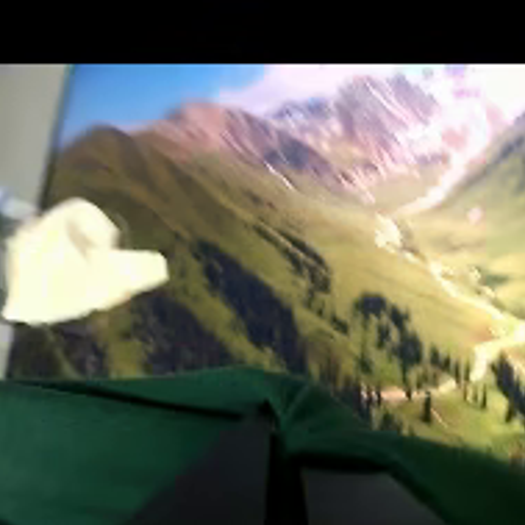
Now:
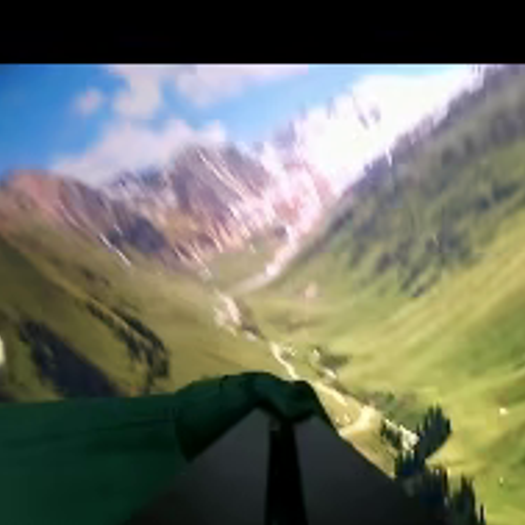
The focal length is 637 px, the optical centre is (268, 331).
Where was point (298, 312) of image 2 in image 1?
[460, 234]
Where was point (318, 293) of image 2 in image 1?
[481, 216]
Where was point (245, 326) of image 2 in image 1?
[405, 247]
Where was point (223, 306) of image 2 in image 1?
[384, 229]
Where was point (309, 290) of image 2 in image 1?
[473, 213]
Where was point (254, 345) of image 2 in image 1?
[413, 265]
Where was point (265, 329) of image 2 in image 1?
[425, 250]
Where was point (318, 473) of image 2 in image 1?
on the gripper
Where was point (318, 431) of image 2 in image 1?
on the gripper
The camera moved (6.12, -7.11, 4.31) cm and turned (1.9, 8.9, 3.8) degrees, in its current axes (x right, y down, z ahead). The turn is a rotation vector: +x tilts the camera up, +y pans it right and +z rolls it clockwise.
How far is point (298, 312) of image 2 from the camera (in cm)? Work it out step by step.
Match in image 1: (460, 234)
Lens distortion: small
With the camera's turn undone = (460, 234) rotated by (-1.9, -8.9, -3.8) degrees = (350, 250)
Disparity in y = 250 - 312 = -62 px
Pixels from centre = 250 - 331 = -81 px
Depth = (focal length * move down - pixels from centre * move ahead) / disparity = (637 * (-7.11) - (-81) * 4.31) / (-62) = (-4529.07 - (-349.11)) / (-62) = -4179.96 / (-62) = 67.4 cm
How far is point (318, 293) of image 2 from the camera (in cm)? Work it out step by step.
Match in image 1: (481, 216)
Lens distortion: small
With the camera's turn undone = (481, 216) rotated by (-1.9, -8.9, -3.8) degrees = (368, 232)
Disparity in y = 232 - 293 = -61 px
Pixels from centre = 232 - 331 = -99 px
Depth = (focal length * move down - pixels from centre * move ahead) / disparity = (637 * (-7.11) - (-99) * 4.31) / (-61) = (-4529.07 - (-426.69)) / (-61) = -4102.38 / (-61) = 67.3 cm
